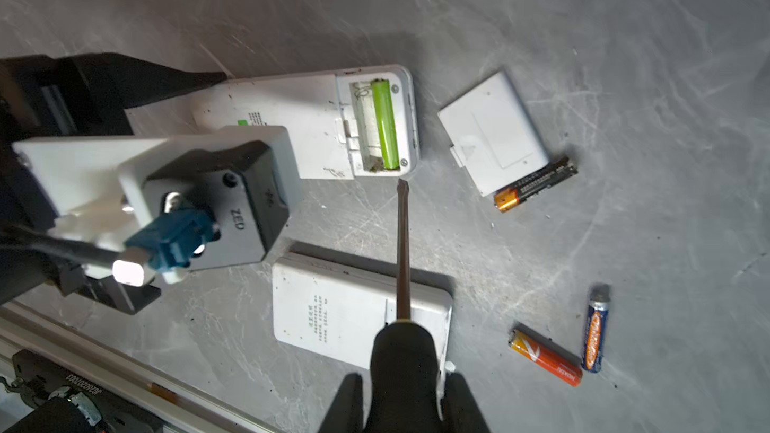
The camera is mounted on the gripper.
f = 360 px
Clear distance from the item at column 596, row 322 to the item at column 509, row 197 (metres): 0.061
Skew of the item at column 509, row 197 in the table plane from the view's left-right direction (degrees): 35
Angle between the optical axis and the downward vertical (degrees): 29
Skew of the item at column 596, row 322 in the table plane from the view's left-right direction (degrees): 90
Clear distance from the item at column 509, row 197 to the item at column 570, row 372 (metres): 0.071
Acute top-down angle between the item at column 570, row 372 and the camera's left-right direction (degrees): 23
